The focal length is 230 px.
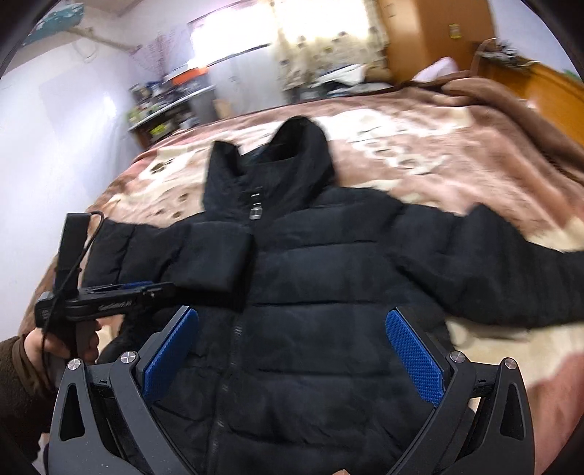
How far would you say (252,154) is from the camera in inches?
20.90

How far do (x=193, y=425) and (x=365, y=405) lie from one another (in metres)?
0.173

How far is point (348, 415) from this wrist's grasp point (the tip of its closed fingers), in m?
0.126

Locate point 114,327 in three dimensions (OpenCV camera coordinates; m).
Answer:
(-0.333, 0.156, 0.305)

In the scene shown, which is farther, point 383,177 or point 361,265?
point 383,177

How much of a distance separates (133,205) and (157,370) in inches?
29.13

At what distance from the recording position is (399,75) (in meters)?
1.060

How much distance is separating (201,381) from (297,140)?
41.6cm

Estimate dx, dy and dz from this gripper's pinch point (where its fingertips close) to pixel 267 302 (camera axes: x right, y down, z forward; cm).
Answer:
(-2.9, 3.2, 13.3)

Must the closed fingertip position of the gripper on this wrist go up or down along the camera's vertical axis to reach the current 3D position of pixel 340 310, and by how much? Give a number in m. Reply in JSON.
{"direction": "down", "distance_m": 0.034}

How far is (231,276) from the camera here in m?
0.258

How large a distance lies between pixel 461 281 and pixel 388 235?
0.114 metres

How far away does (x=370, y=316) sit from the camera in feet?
0.714

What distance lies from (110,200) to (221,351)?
804 mm

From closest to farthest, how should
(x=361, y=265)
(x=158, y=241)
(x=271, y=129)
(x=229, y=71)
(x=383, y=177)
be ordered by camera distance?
(x=361, y=265)
(x=158, y=241)
(x=383, y=177)
(x=271, y=129)
(x=229, y=71)

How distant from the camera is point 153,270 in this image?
27.0cm

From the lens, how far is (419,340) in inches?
2.98

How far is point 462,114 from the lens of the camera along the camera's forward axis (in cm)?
47.3

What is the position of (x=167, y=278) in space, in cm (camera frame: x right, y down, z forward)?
(-16.5, 4.4, 26.8)

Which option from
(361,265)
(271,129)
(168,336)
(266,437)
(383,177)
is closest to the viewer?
(168,336)

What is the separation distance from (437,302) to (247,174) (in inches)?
15.41

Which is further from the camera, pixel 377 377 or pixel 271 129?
pixel 271 129

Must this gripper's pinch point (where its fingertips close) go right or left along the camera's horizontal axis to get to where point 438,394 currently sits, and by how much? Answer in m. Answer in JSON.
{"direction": "right", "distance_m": 0.050}

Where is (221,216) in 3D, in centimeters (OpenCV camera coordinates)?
(-12.0, -5.0, 37.3)

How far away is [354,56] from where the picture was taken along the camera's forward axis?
4.090 ft

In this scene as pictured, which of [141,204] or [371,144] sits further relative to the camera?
[141,204]

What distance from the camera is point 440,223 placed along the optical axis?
251mm
